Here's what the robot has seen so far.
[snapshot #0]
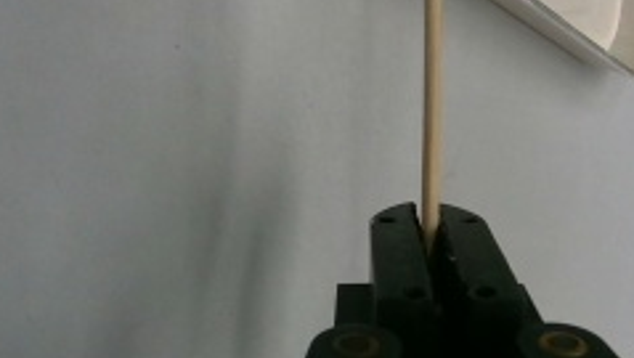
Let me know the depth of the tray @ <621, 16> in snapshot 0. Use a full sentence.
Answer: Seen from the camera, the tray @ <621, 16> in snapshot 0 lies at a depth of 216 millimetres.
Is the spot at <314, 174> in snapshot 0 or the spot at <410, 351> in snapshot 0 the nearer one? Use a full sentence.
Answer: Between the spot at <410, 351> in snapshot 0 and the spot at <314, 174> in snapshot 0, the nearer to the camera turns out to be the spot at <410, 351> in snapshot 0.
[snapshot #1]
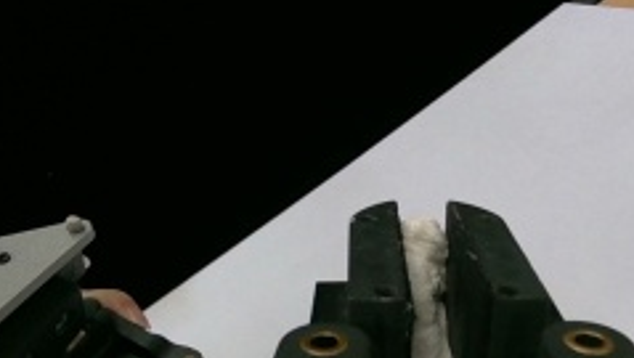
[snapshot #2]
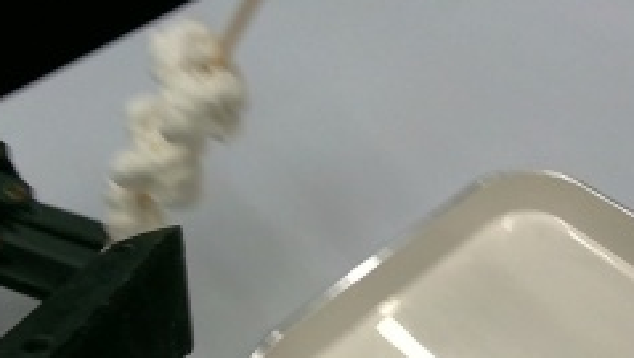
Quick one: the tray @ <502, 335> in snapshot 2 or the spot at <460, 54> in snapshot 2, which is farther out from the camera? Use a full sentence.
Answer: Of the spot at <460, 54> in snapshot 2 and the tray @ <502, 335> in snapshot 2, the camera is farther from the spot at <460, 54> in snapshot 2.
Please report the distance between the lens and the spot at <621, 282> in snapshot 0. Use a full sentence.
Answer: The distance from the camera to the spot at <621, 282> in snapshot 0 comes out to 238 millimetres.
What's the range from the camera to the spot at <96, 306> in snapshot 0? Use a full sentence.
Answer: The distance from the camera to the spot at <96, 306> in snapshot 0 comes out to 103 millimetres.
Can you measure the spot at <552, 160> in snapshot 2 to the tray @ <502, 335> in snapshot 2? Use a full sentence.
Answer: A straight line from the spot at <552, 160> in snapshot 2 to the tray @ <502, 335> in snapshot 2 would be 90 millimetres long.
